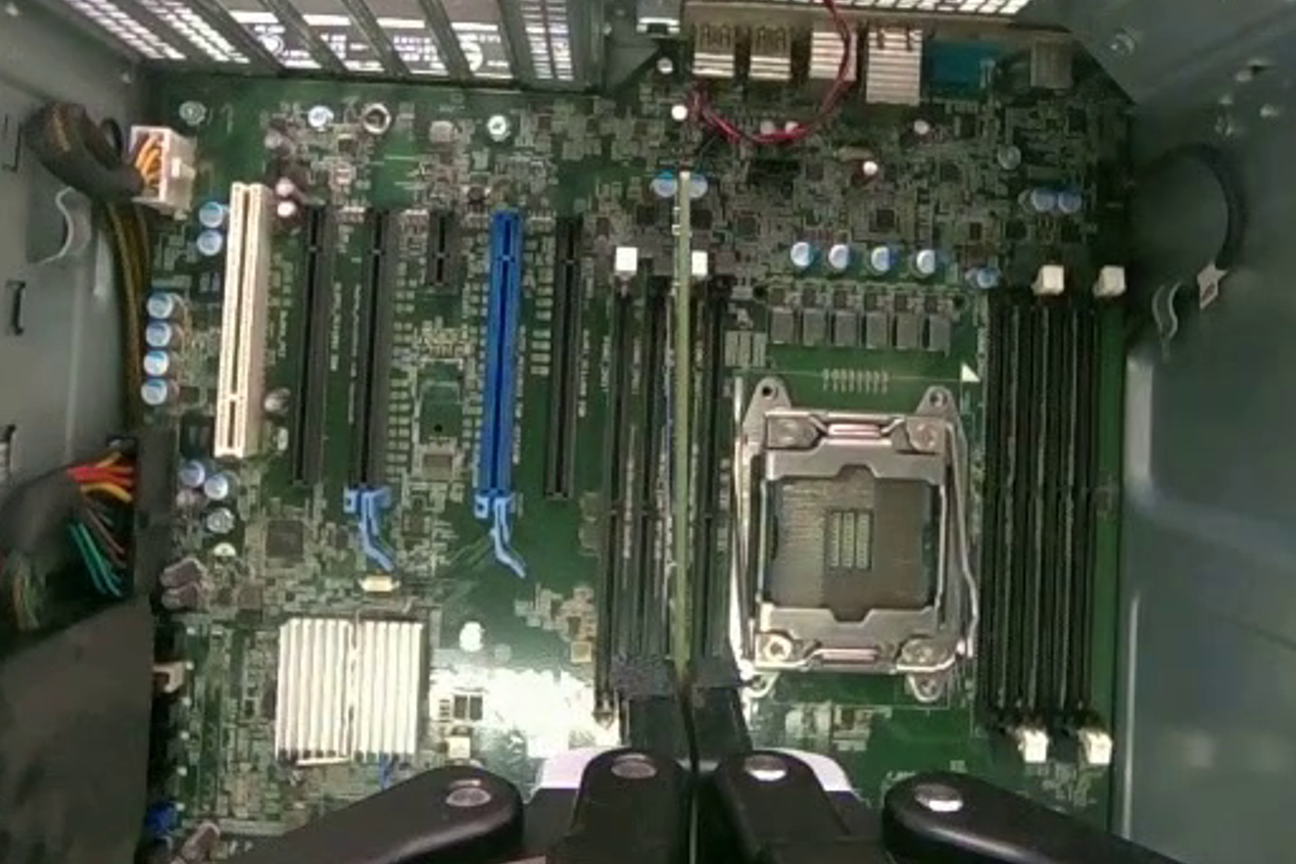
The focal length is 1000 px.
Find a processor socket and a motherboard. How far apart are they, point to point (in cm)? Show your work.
Processor socket: at (852, 582), depth ≈ 32.3 cm
Motherboard: at (549, 387), depth ≈ 32.4 cm
Gap in the image plane ≈ 11.7 cm
Depth gap = 32.4 − 32.3 = 0.1 cm
Straight-line distance = √(gap in the image plane² + depth gap²) = √(11.7² + 0.1²) = 11.7 cm
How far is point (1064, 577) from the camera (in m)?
0.326
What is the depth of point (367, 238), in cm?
32.0
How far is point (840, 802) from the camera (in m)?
0.100
